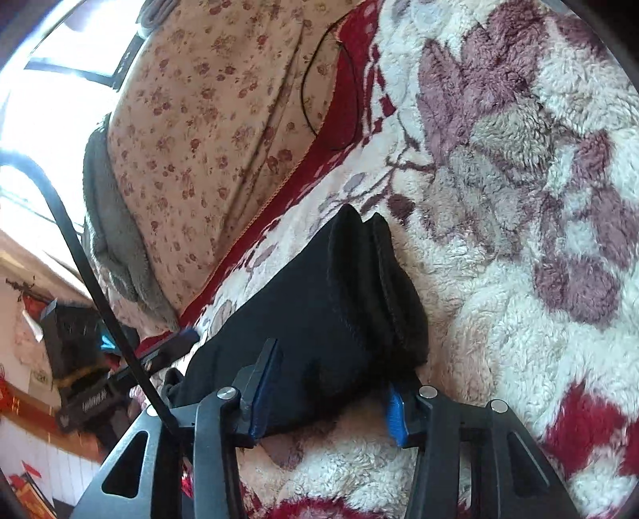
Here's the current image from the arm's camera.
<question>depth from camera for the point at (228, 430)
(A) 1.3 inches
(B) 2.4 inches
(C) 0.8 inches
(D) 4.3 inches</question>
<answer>(B)</answer>
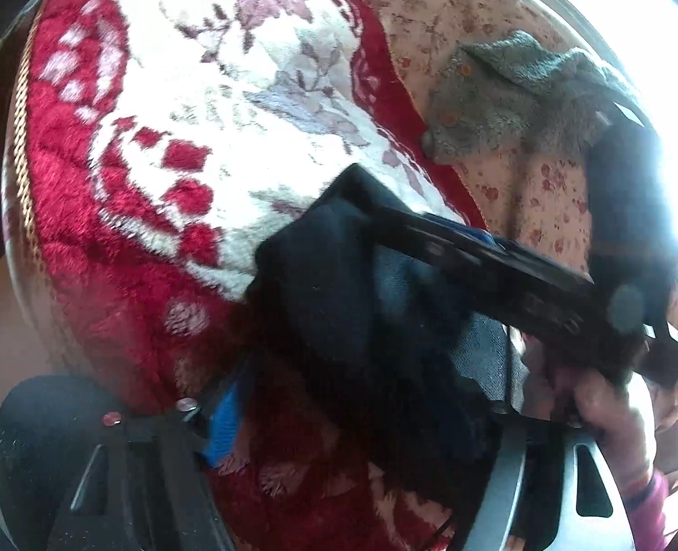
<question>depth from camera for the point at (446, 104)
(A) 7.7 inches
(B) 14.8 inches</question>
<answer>(B)</answer>
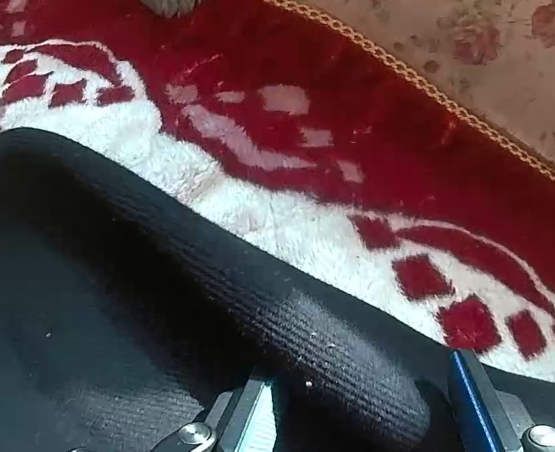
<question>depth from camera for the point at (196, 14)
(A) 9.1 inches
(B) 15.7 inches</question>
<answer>(A)</answer>
